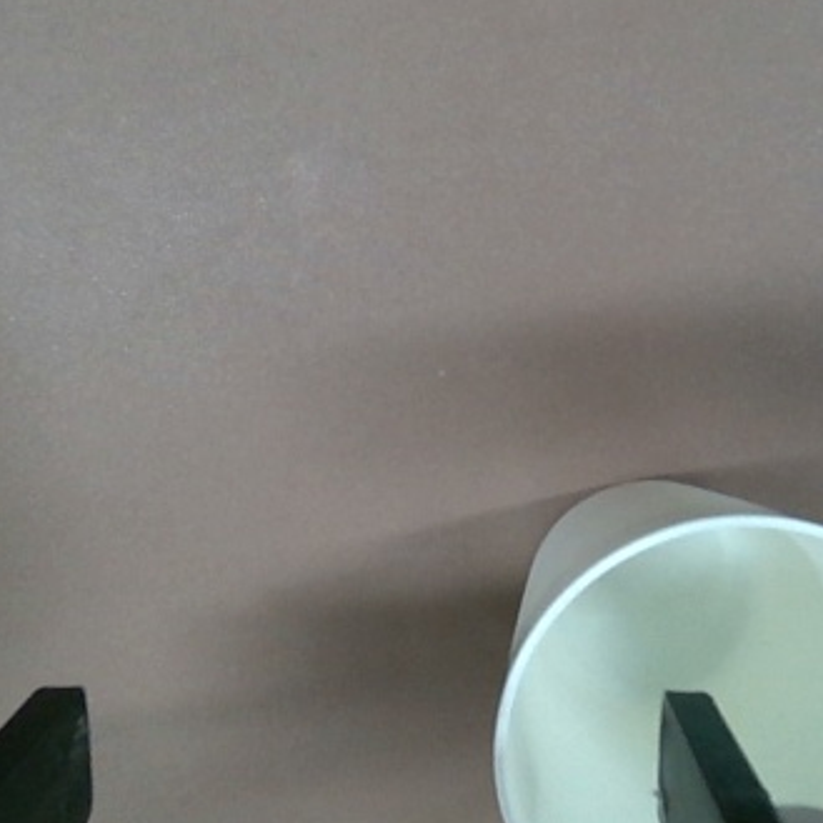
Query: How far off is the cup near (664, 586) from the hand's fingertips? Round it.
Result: About 4 in.
